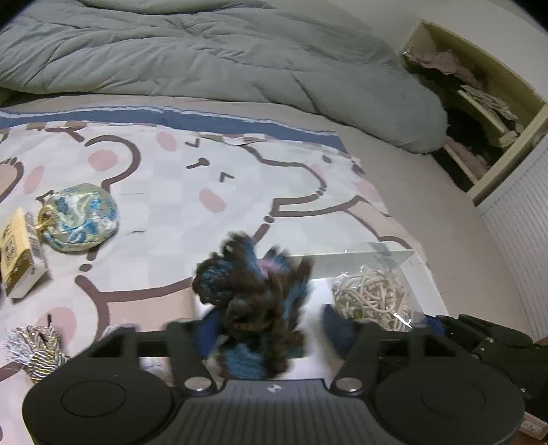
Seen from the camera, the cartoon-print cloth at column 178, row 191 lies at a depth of 12.2 in.
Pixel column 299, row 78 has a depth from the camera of 22.3 in.
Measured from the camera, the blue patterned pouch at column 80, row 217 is 8.1 in away.
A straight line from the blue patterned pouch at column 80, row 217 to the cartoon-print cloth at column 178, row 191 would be 5.3 in long.
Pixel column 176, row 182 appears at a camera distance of 12.4 in.
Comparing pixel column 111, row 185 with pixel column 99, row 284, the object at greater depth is pixel column 111, row 185.
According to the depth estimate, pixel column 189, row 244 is 10.8 in from the camera.
